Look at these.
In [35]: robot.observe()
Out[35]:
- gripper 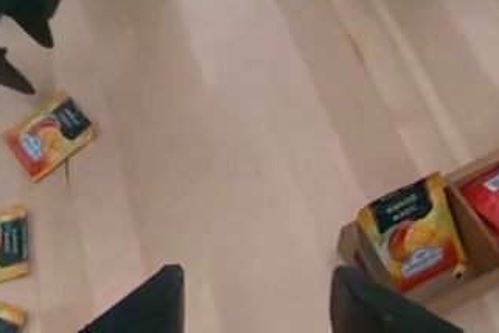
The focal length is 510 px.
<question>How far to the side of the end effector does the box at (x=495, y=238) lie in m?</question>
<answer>0.177 to the right</answer>
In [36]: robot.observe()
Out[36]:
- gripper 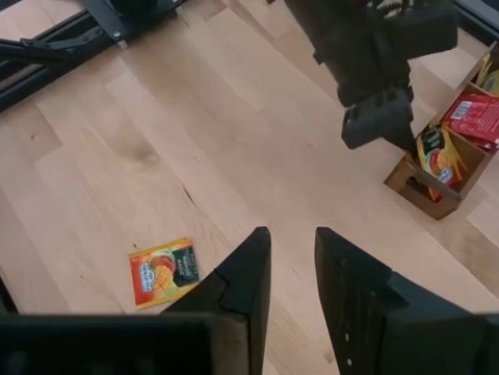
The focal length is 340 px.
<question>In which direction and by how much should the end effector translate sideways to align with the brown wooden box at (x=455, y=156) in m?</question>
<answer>0.216 to the right</answer>
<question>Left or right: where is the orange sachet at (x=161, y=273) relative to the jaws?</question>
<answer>left</answer>
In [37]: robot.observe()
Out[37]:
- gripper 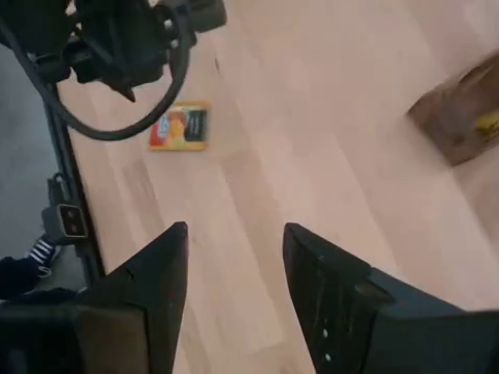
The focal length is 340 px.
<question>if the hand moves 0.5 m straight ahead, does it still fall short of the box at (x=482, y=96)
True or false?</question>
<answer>False</answer>
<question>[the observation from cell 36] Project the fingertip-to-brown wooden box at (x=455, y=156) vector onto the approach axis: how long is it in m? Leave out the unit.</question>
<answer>0.297</answer>
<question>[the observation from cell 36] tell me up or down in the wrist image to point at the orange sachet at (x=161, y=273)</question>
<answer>down</answer>
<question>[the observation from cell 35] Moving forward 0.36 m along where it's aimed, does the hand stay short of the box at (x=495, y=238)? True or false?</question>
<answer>False</answer>
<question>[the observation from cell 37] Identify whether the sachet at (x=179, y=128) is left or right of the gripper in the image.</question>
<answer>left</answer>
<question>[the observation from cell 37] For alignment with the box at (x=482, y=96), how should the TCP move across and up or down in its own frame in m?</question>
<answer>0.292 to the right, 0.018 up</answer>
